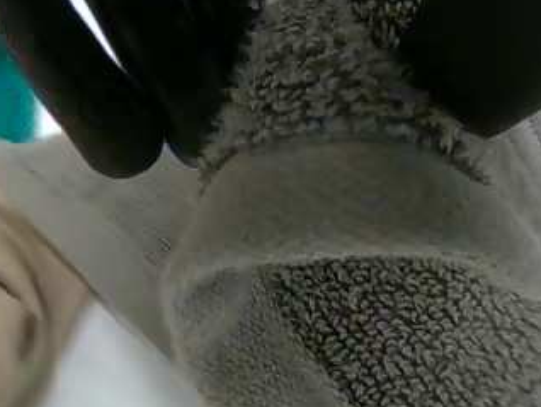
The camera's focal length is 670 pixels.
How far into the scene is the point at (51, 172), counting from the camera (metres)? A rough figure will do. 0.27
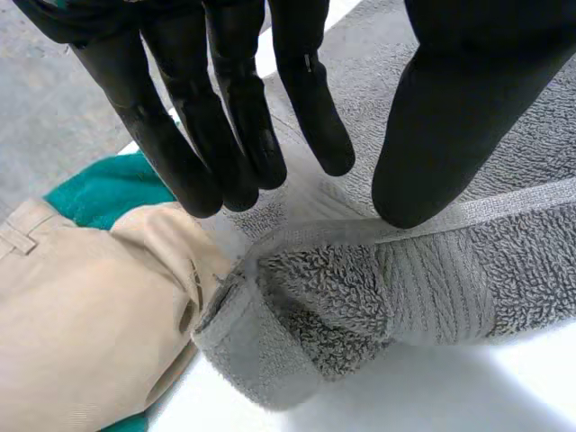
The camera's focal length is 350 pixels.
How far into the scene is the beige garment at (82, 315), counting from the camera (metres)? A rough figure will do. 0.19
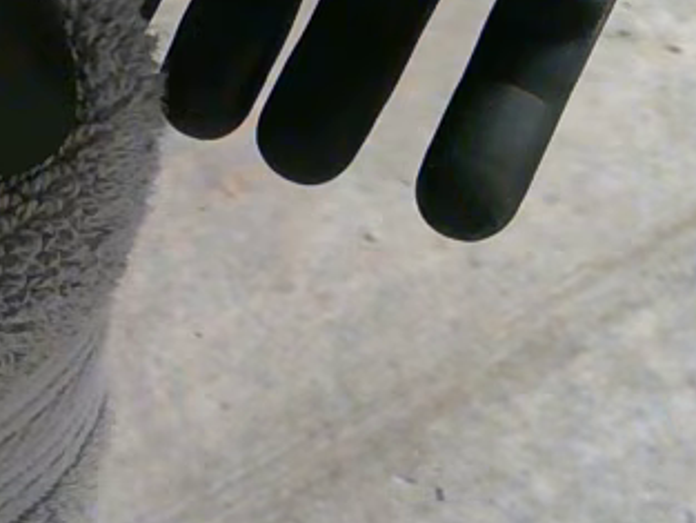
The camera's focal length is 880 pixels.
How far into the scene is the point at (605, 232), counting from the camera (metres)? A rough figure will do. 0.74
